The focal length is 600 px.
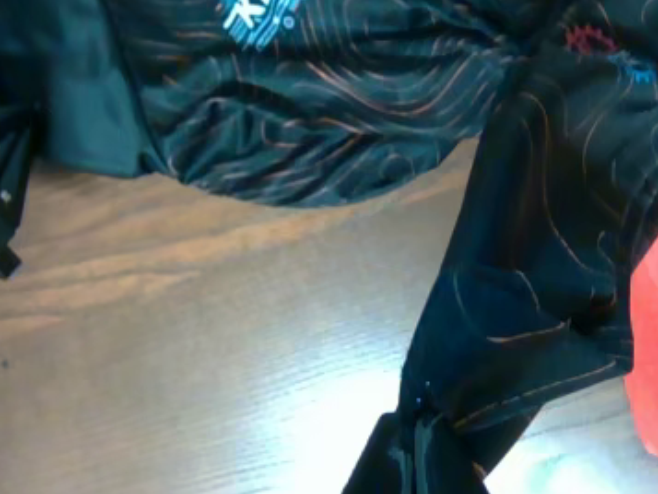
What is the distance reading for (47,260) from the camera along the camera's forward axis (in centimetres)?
43.9

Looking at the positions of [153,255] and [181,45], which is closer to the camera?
[181,45]

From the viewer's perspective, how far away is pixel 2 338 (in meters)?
0.454

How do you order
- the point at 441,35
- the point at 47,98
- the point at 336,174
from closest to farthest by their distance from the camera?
the point at 441,35 → the point at 336,174 → the point at 47,98

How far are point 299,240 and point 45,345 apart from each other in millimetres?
200

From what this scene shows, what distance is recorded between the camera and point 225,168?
379 mm

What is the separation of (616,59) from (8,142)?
351 millimetres

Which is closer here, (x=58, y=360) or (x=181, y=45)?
(x=181, y=45)

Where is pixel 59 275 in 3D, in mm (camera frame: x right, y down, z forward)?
(-182, 19, 437)

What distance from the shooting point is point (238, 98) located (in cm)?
36.8

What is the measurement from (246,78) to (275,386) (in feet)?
0.647

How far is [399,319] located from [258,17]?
0.673 ft

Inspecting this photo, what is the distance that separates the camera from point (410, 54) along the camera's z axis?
341 millimetres

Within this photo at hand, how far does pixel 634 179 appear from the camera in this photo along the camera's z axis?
0.298 meters

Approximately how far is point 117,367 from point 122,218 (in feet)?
0.338

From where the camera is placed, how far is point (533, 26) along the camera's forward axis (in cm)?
32.5

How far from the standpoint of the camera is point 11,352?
45.3 cm

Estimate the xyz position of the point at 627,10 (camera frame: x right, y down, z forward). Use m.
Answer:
(0.161, -0.128, 0.302)

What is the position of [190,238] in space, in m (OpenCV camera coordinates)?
(-0.089, -0.006, 0.410)

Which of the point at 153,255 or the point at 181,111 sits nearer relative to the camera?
the point at 181,111

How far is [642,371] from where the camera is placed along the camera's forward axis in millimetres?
340

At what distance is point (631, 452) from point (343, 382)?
0.606ft

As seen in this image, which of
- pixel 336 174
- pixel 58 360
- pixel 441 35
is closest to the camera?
pixel 441 35
